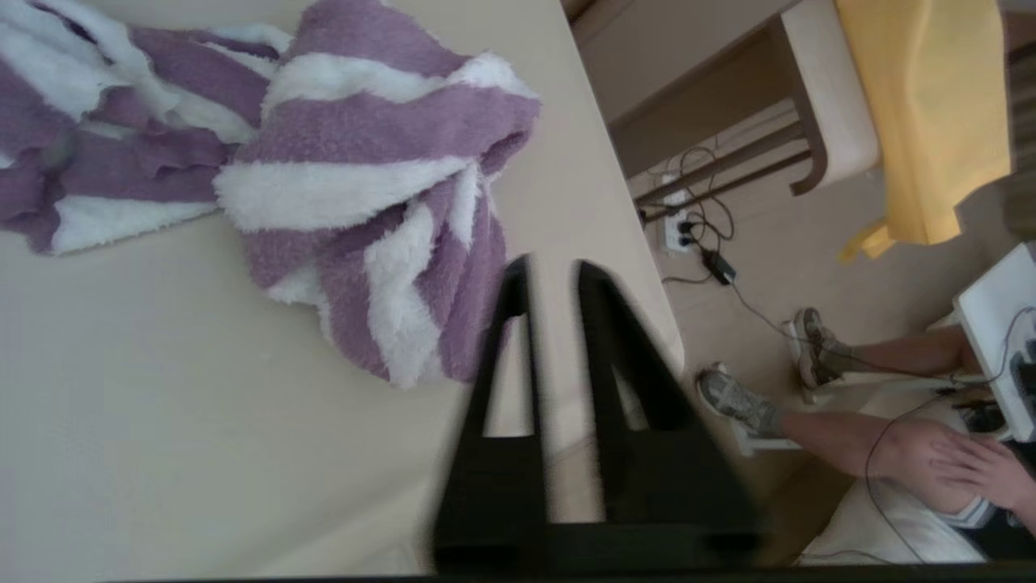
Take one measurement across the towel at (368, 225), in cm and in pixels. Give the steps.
Real size ≈ 12.3 cm
Edge pixels: (321, 325), (451, 51)
Size in the image = sqrt((451 - 321)^2 + (325 - 51)^2) = 303 px
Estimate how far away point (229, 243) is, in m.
0.226
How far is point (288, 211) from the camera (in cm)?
18.3
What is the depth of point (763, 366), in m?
1.480
